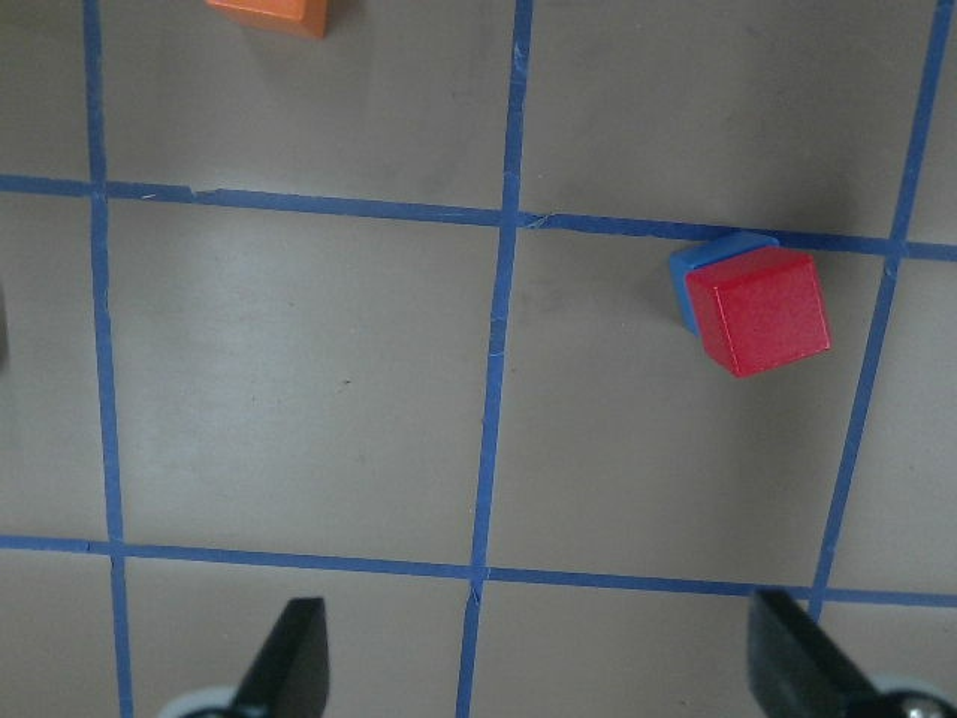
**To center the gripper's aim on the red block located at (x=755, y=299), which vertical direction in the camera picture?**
Up, in the camera frame.

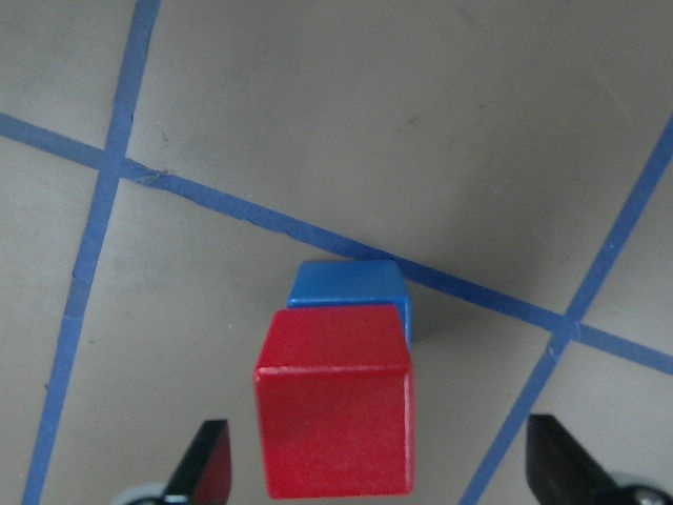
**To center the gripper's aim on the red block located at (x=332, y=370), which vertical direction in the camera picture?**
Up, in the camera frame.

